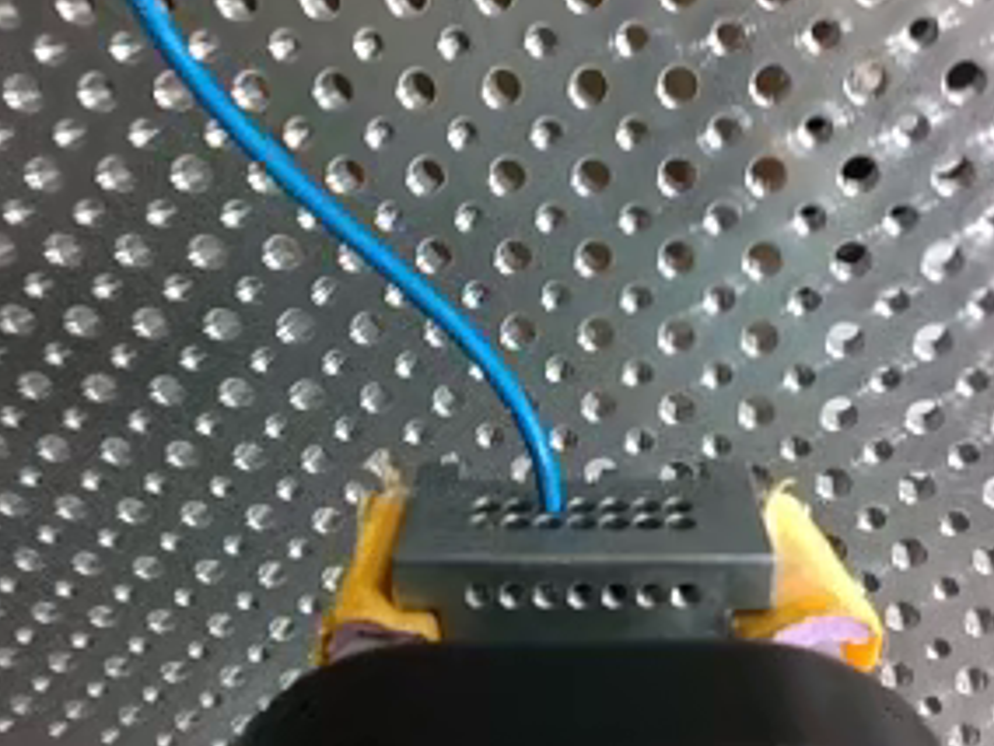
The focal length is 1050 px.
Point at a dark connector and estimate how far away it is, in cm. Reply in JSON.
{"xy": [582, 523], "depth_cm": 12.2}
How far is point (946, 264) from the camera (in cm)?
25.0
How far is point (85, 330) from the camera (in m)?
0.301
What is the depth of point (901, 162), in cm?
24.0
